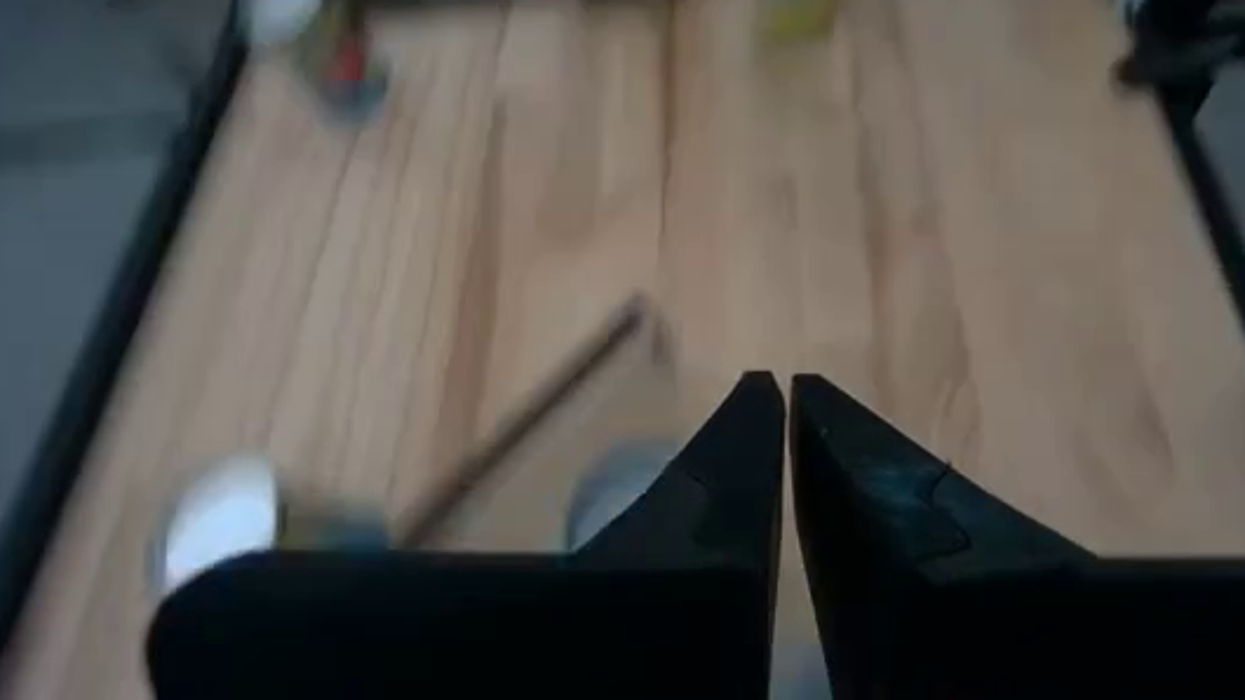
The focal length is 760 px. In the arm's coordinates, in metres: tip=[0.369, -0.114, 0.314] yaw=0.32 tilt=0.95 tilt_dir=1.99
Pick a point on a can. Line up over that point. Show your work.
Can: pixel (238, 515)
Spot straight below the gripper: (839, 686)
Error right in the picture ≈ -0.276 m
Error up in the picture ≈ 0.064 m
Picture right, in the arm's axes = (cos(yaw), sin(yaw)) = (cos(0.32), sin(0.32)) = (0.949, 0.315)
Picture up, in the arm's axes = (-sin(yaw), cos(yaw)) = (-0.315, 0.949)
Move = error right × picture right + error up × picture up = -0.276 × (0.949, 0.315) + 0.064 × (-0.315, 0.949) = (-0.282, -0.026) m
Target = tip + move = (0.369, -0.114) + (-0.282, -0.026) = (0.087, -0.140) m
Distance to move = √((-0.282)² + (-0.026)²) = 0.283 m
Lined up to begin with (within 0.02 m)? 0.283 ≥ 0.02, so no
